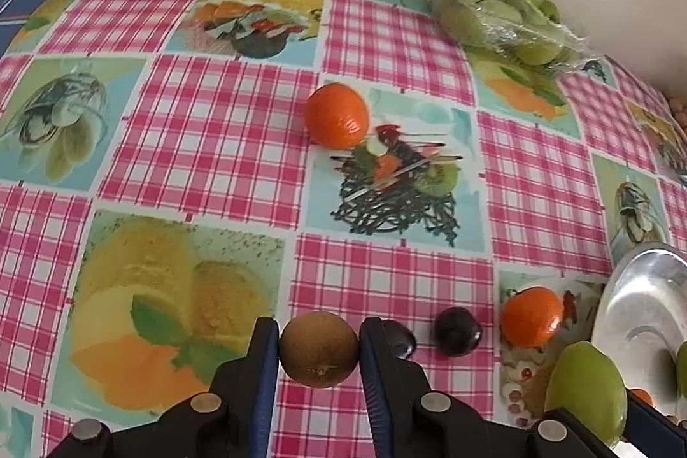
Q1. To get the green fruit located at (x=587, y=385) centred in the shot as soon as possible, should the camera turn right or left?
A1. Right

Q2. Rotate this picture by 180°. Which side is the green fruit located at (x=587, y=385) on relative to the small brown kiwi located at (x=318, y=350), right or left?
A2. Left

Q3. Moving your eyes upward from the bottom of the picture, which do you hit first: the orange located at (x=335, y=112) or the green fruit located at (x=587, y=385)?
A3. The green fruit

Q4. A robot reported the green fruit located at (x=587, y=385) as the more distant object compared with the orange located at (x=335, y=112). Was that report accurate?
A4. No

